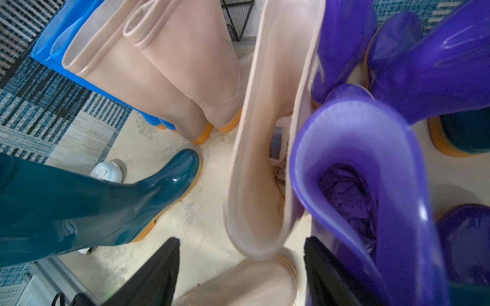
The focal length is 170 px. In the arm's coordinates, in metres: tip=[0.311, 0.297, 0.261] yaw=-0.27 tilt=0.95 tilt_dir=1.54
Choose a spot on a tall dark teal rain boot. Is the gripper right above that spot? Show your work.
Tall dark teal rain boot: at (65, 212)
Going straight down, the gripper lands at: (243, 249)
Gap right in the image ≈ -0.278 m
Gap up in the image ≈ 0.034 m
Image right, in the arm's axes = (cos(yaw), sin(yaw)) = (cos(-0.27), sin(-0.27)) = (0.964, -0.267)
Image up, in the arm's axes = (-sin(yaw), cos(yaw)) = (0.267, 0.964)
Move = gap right × image right + gap up × image up = -0.278 × (0.964, -0.267) + 0.034 × (0.267, 0.964) = (-0.259, 0.107) m
Goal = tip + move = (0.311, 0.297) + (-0.259, 0.107) = (0.052, 0.404) m
Length of the move = √((-0.259)² + 0.107²) = 0.280 m
Lined up (within 0.02 m)? 0.280 ≥ 0.02, so no
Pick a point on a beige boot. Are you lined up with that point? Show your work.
Beige boot: at (177, 31)
Going straight down, the gripper lands at: (243, 249)
Gap right in the image ≈ -0.088 m
Gap up in the image ≈ 0.224 m
Image right, in the arm's axes = (cos(yaw), sin(yaw)) = (cos(-0.27), sin(-0.27)) = (0.964, -0.267)
Image up, in the arm's axes = (-sin(yaw), cos(yaw)) = (0.267, 0.964)
Move = gap right × image right + gap up × image up = -0.088 × (0.964, -0.267) + 0.224 × (0.267, 0.964) = (-0.025, 0.239) m
Goal = tip + move = (0.311, 0.297) + (-0.025, 0.239) = (0.286, 0.536) m
Length of the move = √((-0.025)² + 0.239²) = 0.240 m
Lined up (within 0.02 m)? 0.240 ≥ 0.02, so no
